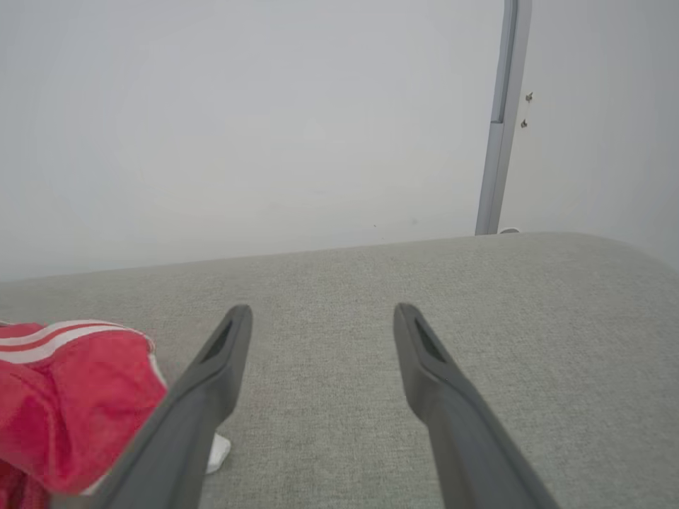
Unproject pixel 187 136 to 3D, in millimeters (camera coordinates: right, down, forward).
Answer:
(-215, -167, 483)

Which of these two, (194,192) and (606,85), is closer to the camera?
(194,192)

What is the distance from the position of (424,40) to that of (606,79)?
0.336m

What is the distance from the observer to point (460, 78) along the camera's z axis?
0.500 meters

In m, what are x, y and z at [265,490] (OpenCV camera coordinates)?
(-0.038, 0.122, 0.179)

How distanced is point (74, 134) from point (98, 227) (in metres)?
0.141

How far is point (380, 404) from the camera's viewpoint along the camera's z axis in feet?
0.721

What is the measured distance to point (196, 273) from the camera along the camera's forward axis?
0.377 m

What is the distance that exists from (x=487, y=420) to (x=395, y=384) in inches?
6.65

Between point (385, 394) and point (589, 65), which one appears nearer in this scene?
point (385, 394)

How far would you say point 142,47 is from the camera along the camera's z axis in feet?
1.394

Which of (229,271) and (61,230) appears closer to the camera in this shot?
(229,271)

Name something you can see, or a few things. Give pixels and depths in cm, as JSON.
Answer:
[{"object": "garment", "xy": [5, 396], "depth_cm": 14.3}, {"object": "vertical grey strip", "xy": [503, 120], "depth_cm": 59.6}, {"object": "pale wall", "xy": [181, 127], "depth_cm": 47.6}]

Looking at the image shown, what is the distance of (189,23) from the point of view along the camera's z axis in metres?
0.422

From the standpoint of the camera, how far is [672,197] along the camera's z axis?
0.703 m

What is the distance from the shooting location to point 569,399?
0.220 m

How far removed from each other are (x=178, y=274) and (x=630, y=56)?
2.451 feet

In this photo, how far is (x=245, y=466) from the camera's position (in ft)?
0.620
